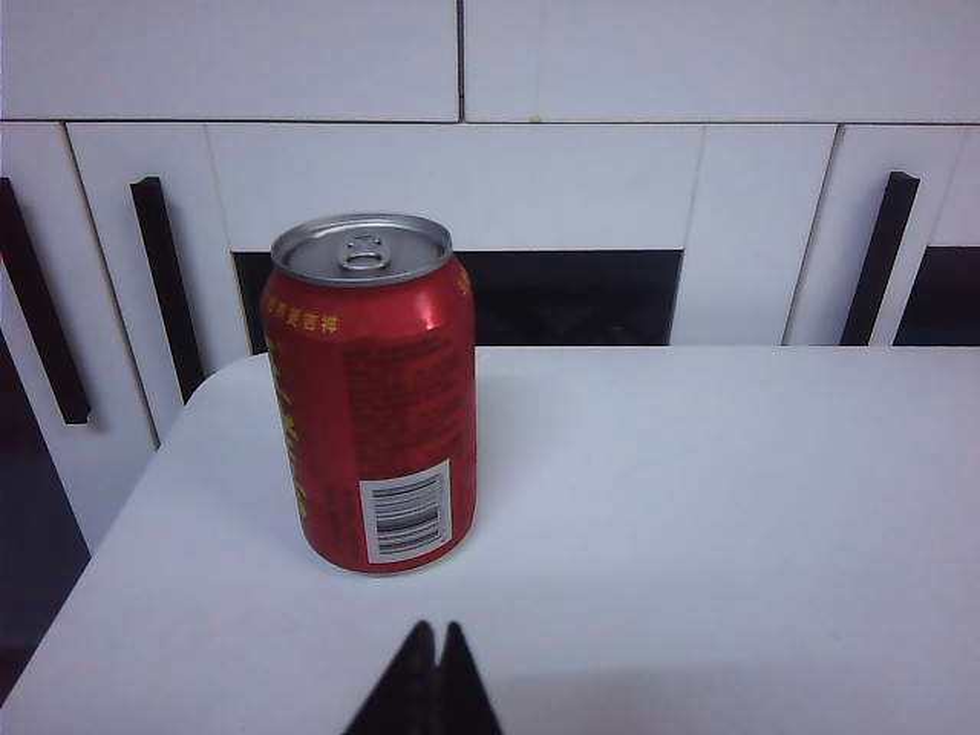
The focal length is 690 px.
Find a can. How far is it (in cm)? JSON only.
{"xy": [371, 395], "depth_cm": 20.4}
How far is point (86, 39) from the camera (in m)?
0.33
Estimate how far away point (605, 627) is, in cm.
23.8
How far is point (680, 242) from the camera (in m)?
0.41
